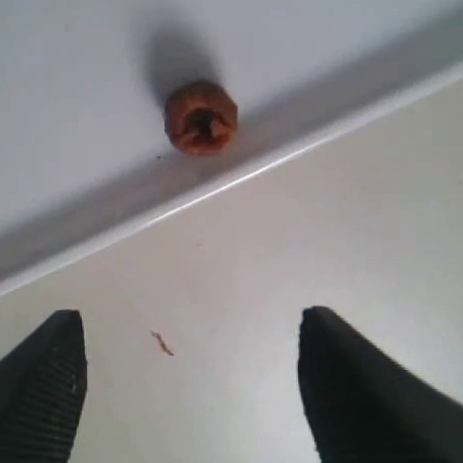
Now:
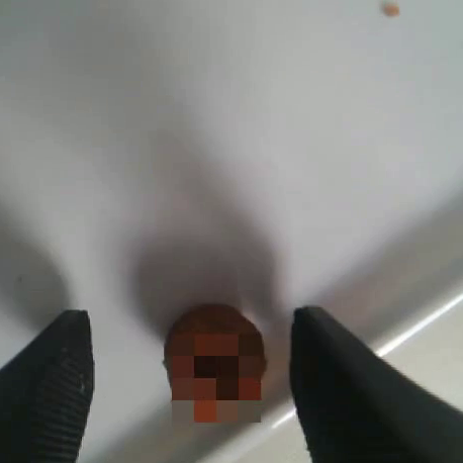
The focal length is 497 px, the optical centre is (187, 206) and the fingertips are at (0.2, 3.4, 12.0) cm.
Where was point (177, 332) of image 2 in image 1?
[172, 100]
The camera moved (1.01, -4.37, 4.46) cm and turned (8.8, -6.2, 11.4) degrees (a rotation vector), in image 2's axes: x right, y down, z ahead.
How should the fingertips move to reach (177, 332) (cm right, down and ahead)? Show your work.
Match in image 1: (172, 100)
Lens distortion: small
With the camera's turn undone = (172, 100) rotated by (-8.8, 6.2, -11.4) degrees = (213, 177)
Shift in y = 177 − 332 = -155 px
Pixels from centre = 177 − 206 = -29 px
Depth = (focal length × move down − pixels from centre × move ahead) / shift = (497 × (-4.37) − (-29) × 4.46) / (-155) = (-2171.89 − (-129.34)) / (-155) = -2042.55 / (-155) = 13.2 cm
Right of the camera = (x − centre x) × depth / focal length = (177 − 187) × 13.2 / 497 = -0.3 cm
Down from the camera = (y − centre y) × depth / focal length = (332 − 206) × 13.2 / 497 = 3.3 cm
Offset = (right, down, depth) − fingertips = (-0.3, 3.3, 13.2) − (0.2, 3.4, 12.0) = (-0.5, -0.1, 1.2) cm
Between the fingers? maybe
